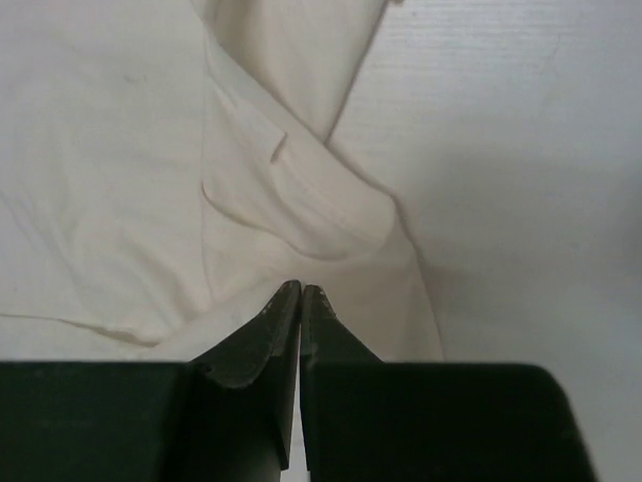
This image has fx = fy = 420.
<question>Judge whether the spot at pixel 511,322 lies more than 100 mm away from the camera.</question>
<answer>yes</answer>
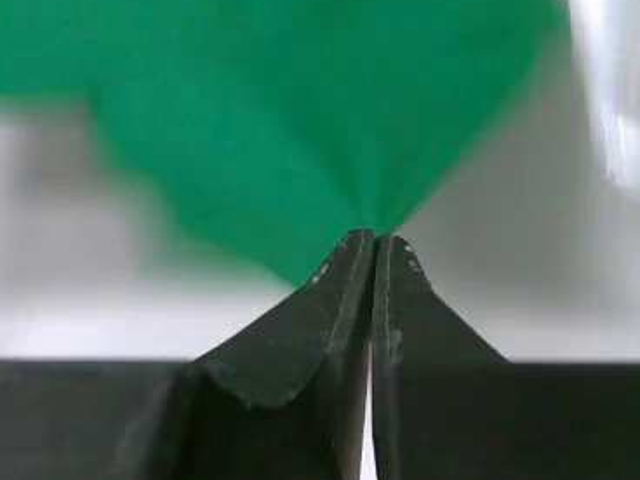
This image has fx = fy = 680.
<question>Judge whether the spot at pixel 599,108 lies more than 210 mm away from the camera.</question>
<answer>yes</answer>
